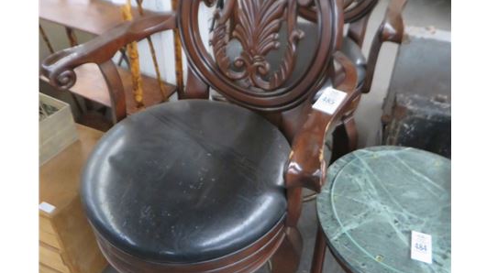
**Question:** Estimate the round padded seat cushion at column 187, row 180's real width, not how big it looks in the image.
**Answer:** 45.7 cm

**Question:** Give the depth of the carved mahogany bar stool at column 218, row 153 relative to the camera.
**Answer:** 112.6 cm

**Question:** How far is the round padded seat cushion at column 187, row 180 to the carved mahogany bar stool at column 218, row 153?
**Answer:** 11.4 cm

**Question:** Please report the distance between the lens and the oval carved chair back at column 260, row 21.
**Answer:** 123.3 cm

